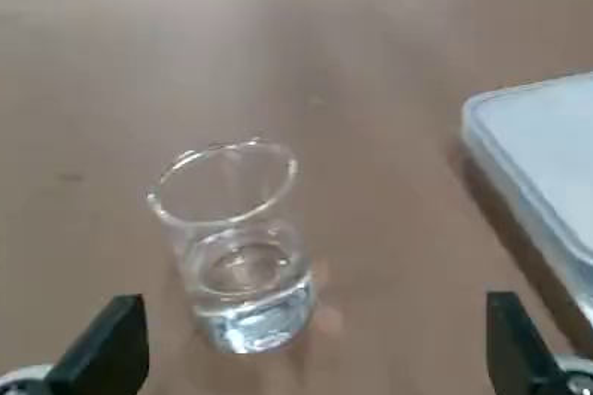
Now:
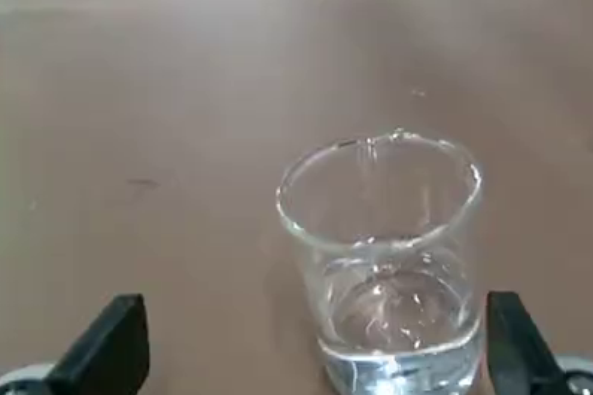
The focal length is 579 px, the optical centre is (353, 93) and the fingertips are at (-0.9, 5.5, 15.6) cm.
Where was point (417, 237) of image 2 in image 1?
[245, 215]
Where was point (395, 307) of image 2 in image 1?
[249, 271]
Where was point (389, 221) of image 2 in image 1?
[241, 206]
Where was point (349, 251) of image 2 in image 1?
[212, 229]
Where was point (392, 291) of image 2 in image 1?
[251, 259]
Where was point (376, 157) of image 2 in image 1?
[237, 159]
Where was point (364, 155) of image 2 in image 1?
[226, 158]
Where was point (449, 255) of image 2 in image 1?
[288, 230]
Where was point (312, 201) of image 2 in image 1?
[183, 194]
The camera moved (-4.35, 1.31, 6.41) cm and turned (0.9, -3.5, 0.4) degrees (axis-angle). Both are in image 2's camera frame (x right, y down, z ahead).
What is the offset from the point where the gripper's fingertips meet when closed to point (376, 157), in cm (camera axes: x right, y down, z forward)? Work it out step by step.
Same point in image 1: (237, 159)
Lens distortion: small
With the camera's turn undone = (237, 159) rotated by (-0.9, 3.5, -0.4) degrees = (274, 168)
Disparity in x = 274 - 376 = -102 px
Pixels from centre = 274 - 353 = -79 px
Depth = (focal length × move right - pixels from centre × move ahead) / disparity = (579 × (-4.35) - (-79) × 6.41) / (-102) = (-2518.65 - (-506.39)) / (-102) = -2012.26 / (-102) = 19.7 cm
Right of the camera = (x - centre x) × depth / focal length = (376 - 353) × 19.7 / 579 = 0.8 cm
Down from the camera = (y - centre y) × depth / focal length = (157 - 93) × 19.7 / 579 = 2.2 cm
From the fingertips = (right, down, depth) - fingertips = (0.8, 2.2, 19.7) - (-0.9, 5.5, 15.6) = (1.7, -3.3, 4.1) cm
Between the fingers? no
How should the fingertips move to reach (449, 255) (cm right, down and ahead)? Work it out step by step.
Same point in image 1: (288, 230)
Lens distortion: small
With the camera's turn undone = (288, 230) rotated by (-0.9, 3.5, -0.4) degrees = (324, 239)
Disparity in x = 324 - 449 = -125 px
Pixels from centre = 324 - 353 = -29 px
Depth = (focal length × move right - pixels from centre × move ahead) / disparity = (579 × (-4.35) - (-29) × 6.41) / (-125) = (-2518.65 - (-185.89)) / (-125) = -2332.76 / (-125) = 18.7 cm
Right of the camera = (x - centre x) × depth / focal length = (449 - 353) × 18.7 / 579 = 3.1 cm
Down from the camera = (y - centre y) × depth / focal length = (255 - 93) × 18.7 / 579 = 5.2 cm
From the fingertips = (right, down, depth) - fingertips = (3.1, 5.2, 18.7) - (-0.9, 5.5, 15.6) = (4.0, -0.3, 3.1) cm
Between the fingers? no
